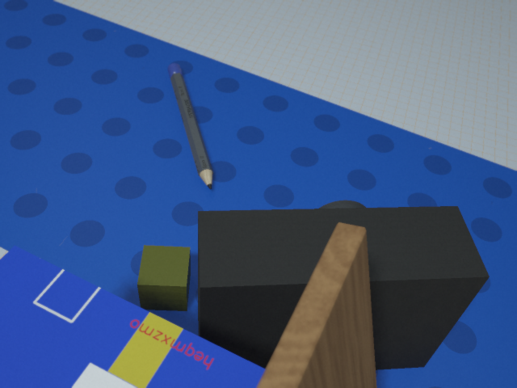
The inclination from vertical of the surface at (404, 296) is 0 deg.
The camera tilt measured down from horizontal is 48 deg.
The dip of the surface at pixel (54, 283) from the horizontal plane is 0 deg.
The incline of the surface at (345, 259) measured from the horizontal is 16 deg.
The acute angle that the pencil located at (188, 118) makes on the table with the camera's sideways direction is 74 deg.
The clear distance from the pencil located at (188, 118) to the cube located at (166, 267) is 5.8 centimetres.
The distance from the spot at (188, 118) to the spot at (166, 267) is 13.0 centimetres.
